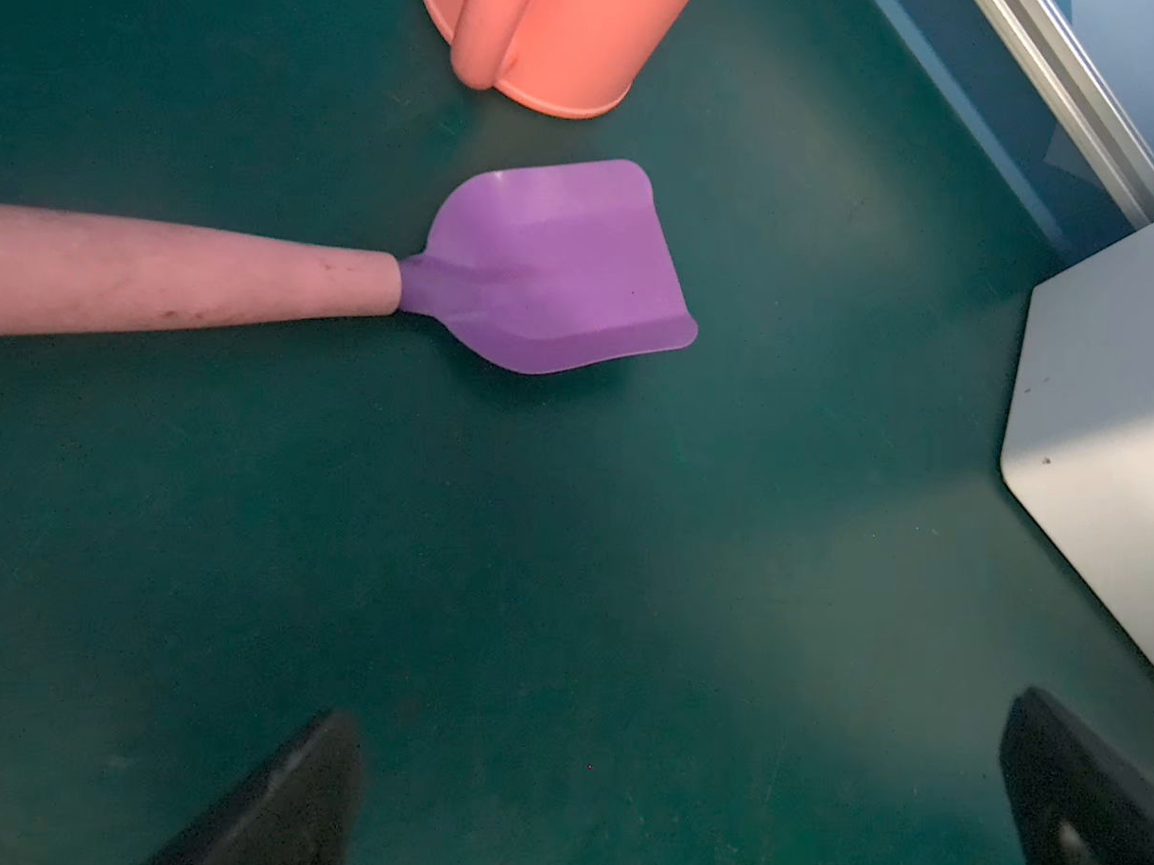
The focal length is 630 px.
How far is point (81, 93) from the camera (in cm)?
16.4
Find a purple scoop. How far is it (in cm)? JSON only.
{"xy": [542, 271], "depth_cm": 21.1}
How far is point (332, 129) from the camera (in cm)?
19.8
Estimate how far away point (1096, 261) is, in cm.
40.5
